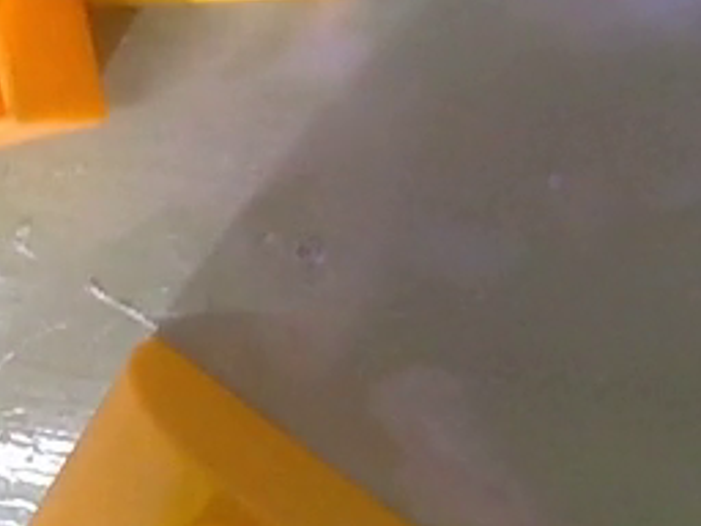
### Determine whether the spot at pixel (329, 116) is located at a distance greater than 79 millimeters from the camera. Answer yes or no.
Yes

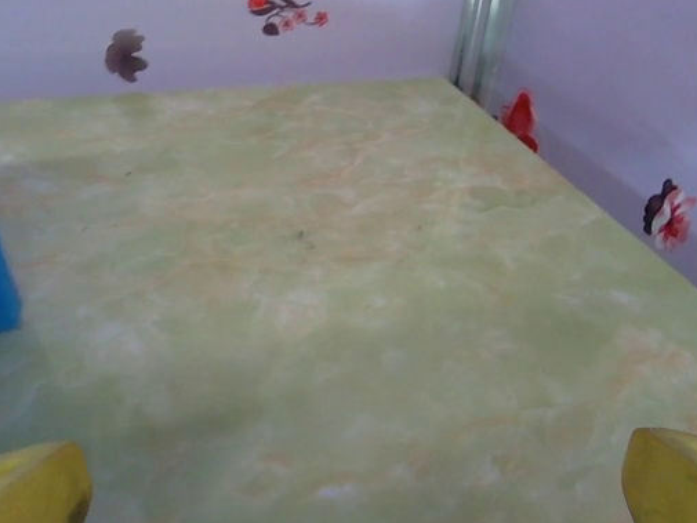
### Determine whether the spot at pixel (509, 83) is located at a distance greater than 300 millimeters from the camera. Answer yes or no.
Yes

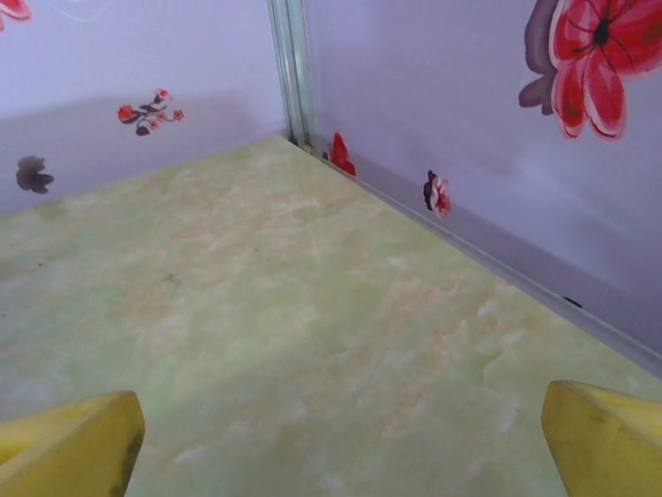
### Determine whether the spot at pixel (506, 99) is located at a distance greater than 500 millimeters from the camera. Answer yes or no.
No

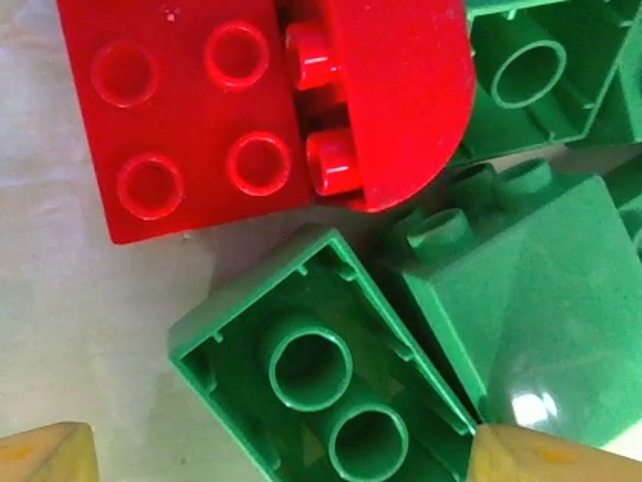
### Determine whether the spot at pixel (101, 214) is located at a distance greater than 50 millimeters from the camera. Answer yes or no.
Yes

